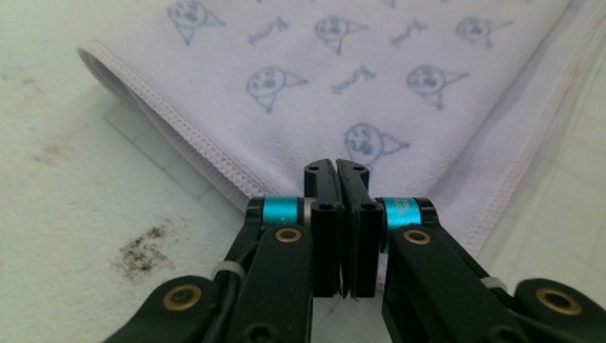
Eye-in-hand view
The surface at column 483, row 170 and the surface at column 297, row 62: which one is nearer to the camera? the surface at column 483, row 170
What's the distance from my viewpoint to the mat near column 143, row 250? about 4.8 in
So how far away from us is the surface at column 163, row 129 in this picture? about 5.1 in
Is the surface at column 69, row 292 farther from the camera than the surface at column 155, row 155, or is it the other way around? the surface at column 155, row 155
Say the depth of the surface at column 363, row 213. about 3.0 in
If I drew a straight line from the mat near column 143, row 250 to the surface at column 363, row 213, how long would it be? about 3.6 in
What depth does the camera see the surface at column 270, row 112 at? about 5.9 in
